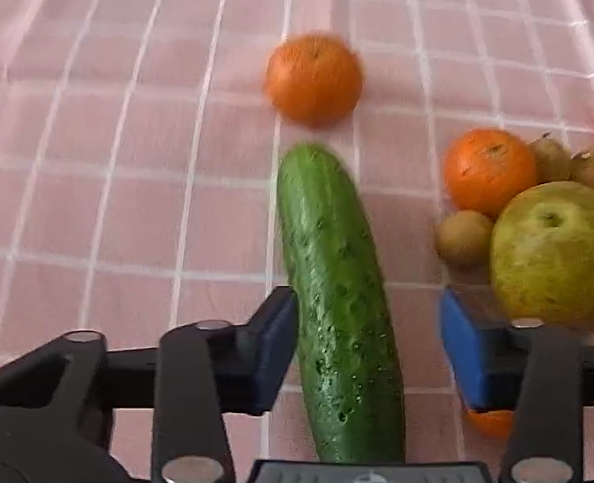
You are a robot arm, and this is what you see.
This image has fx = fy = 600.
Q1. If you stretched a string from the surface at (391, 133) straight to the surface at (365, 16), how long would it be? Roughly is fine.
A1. around 9 centimetres

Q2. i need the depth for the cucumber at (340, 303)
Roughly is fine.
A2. around 21 centimetres

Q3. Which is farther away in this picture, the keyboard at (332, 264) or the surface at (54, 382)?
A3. I can't see the keyboard here.

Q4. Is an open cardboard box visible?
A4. no

